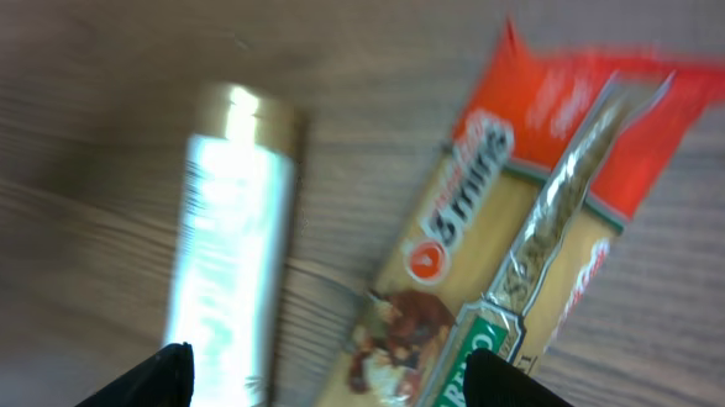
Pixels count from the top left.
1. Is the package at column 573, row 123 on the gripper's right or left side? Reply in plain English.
The lateral correction needed for the package at column 573, row 123 is to the right.
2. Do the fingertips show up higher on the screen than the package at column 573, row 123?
No.
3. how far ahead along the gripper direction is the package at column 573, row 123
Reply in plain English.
Ignoring sideways offset, the package at column 573, row 123 is ahead of the fingertips along the gripper's axis by 0.078 m.
